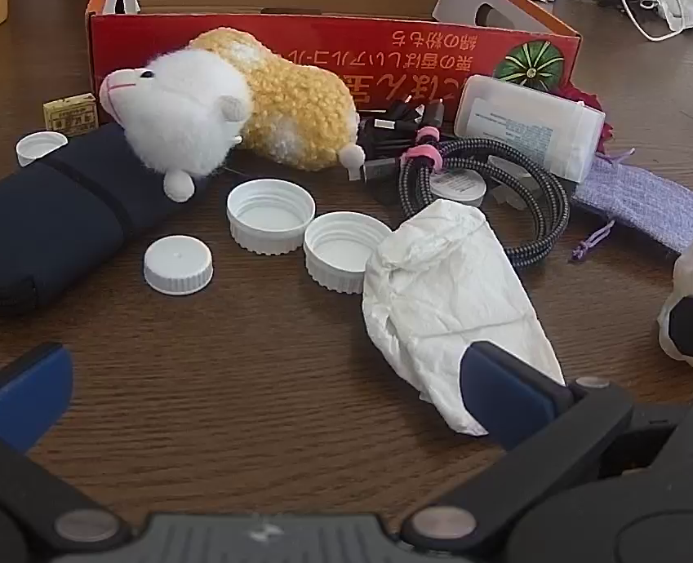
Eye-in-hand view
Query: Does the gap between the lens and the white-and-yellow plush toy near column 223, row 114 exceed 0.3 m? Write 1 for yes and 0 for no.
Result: 0
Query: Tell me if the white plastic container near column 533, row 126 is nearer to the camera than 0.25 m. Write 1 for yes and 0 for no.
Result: 0
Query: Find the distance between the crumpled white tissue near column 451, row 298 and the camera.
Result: approximately 0.246 m
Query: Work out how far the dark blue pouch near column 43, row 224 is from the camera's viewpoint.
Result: approximately 0.229 m
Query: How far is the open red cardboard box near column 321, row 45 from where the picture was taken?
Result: approximately 0.343 m
